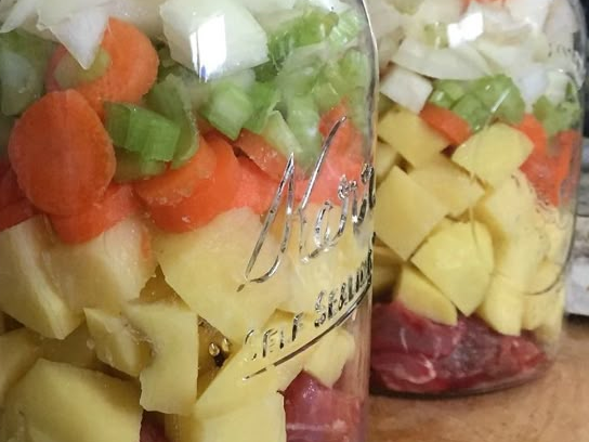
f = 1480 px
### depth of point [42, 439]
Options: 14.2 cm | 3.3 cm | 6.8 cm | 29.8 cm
29.8 cm

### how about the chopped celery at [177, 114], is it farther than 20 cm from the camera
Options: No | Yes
Yes

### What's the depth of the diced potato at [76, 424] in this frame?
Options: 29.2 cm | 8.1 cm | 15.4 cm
29.2 cm

